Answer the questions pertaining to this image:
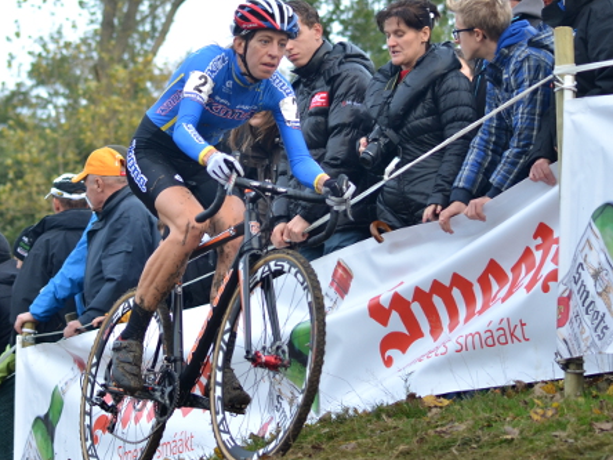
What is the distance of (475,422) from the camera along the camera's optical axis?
10.9 metres

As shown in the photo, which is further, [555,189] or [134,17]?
[134,17]

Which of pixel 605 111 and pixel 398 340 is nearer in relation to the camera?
pixel 605 111

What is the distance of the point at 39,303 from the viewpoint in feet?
55.4

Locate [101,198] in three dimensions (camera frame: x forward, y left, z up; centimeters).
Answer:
(1640, 153, 24)

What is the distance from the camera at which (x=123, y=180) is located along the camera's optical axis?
16.5 meters

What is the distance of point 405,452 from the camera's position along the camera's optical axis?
411 inches

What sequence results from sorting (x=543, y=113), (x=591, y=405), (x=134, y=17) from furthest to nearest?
(x=134, y=17) > (x=543, y=113) > (x=591, y=405)

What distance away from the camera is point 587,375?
11542 millimetres

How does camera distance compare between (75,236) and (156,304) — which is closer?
(156,304)

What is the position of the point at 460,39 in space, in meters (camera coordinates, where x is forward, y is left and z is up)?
(13.40, -0.94, 1.16)

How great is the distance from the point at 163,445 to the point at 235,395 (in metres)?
3.21

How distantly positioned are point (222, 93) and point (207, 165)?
1201mm

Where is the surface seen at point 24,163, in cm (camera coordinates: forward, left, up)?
(6054, 779, 183)

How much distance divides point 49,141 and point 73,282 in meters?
45.5

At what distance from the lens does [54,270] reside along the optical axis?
1762 centimetres

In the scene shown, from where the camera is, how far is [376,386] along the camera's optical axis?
13.1 meters

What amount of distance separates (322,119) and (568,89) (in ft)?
12.0

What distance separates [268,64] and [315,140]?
10.0 ft

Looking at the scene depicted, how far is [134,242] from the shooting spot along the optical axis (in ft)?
52.0

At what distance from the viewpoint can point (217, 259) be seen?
530 inches

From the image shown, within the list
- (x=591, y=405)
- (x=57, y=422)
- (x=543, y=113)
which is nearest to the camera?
(x=591, y=405)

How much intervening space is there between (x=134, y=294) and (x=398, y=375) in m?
1.67
